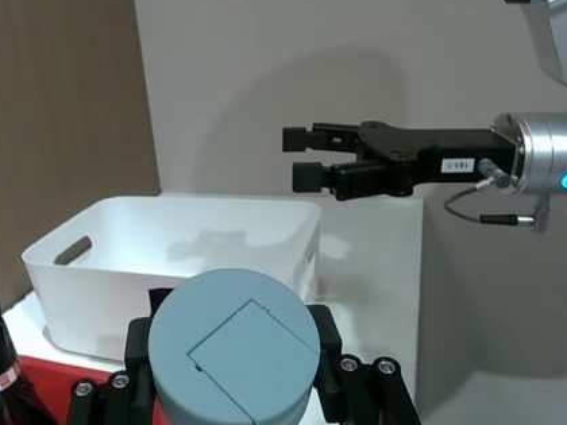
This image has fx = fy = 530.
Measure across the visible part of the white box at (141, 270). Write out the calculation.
Real size ≈ 32.4 cm
Opposite edges: (41, 302), (319, 214)
Apparent size = √((319 - 41)² + (302 - 214)²) = 292 px
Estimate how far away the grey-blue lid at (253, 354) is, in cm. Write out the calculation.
Real size ≈ 4.9 cm
Opposite edges: (151, 362), (319, 349)
Apparent size = √((319 - 151)² + (362 - 349)²) = 169 px
Distance from the camera = focal length · real size / apparent size = 530 · 4.9 / 169 = 15.4 cm
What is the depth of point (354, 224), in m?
0.841
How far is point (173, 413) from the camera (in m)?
0.154
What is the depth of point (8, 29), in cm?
68.4
